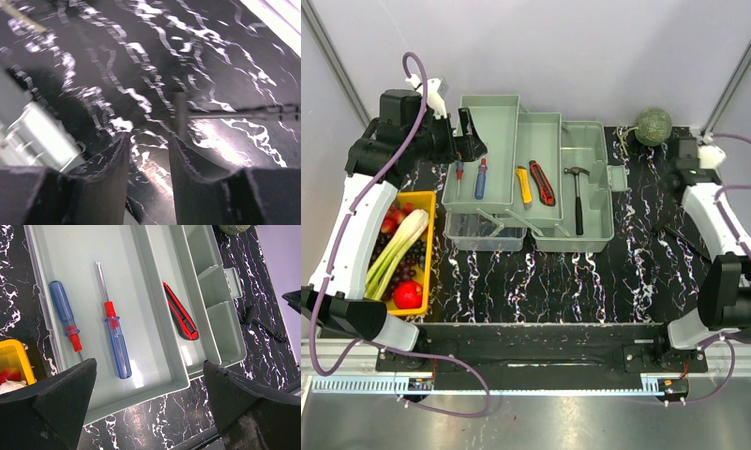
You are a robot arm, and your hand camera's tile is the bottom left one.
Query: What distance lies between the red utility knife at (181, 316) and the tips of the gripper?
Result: The fingertips are 0.263 meters from the red utility knife at (181, 316).
